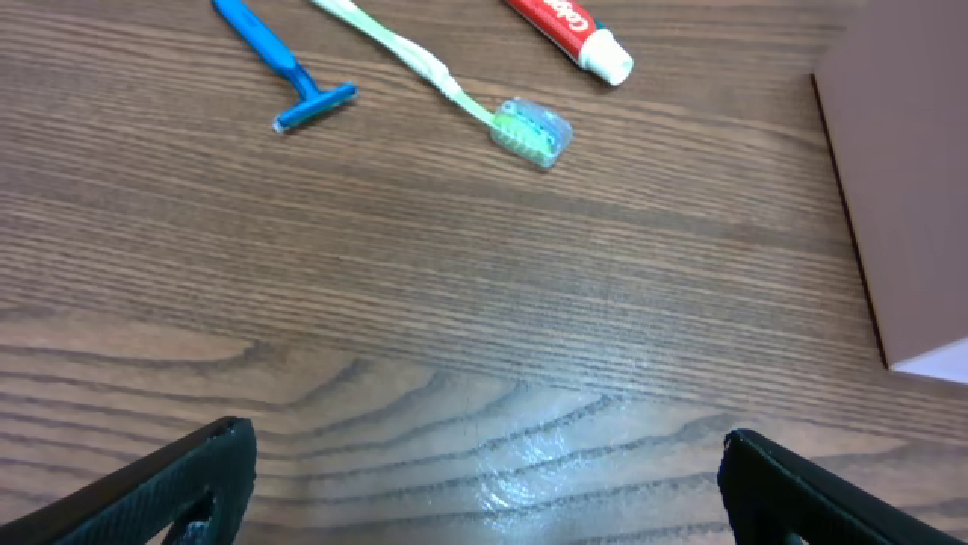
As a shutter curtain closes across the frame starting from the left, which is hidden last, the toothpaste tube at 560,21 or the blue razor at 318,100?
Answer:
The toothpaste tube.
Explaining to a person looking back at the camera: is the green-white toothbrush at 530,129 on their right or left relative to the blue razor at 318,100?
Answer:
Left.
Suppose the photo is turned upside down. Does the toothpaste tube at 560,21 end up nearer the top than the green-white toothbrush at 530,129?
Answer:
No.
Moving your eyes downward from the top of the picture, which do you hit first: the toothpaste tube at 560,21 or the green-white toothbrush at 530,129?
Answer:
The toothpaste tube.
